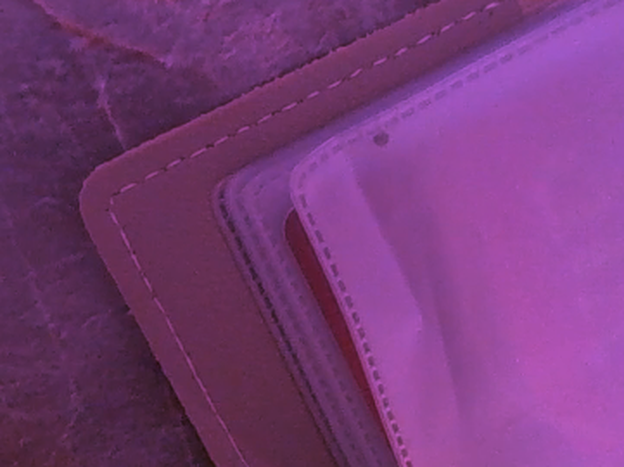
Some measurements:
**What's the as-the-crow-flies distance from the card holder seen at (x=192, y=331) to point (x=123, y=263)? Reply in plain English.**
I'd say 1.3 centimetres.

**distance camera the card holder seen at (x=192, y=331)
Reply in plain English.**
Depth: 8.5 centimetres.

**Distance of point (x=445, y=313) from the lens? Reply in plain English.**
The depth is 8.5 centimetres.

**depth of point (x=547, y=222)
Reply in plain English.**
Roughly 8.8 centimetres from the viewpoint.

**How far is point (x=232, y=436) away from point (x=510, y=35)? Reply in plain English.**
6.1 centimetres or so.

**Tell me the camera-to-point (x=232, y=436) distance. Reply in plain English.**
I'd estimate 8.8 centimetres.

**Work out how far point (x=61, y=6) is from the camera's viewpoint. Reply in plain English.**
The depth is 7.6 centimetres.

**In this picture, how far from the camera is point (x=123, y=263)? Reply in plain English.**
Looks like 8.1 centimetres.

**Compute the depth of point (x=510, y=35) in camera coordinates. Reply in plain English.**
Somewhere near 8.7 centimetres.

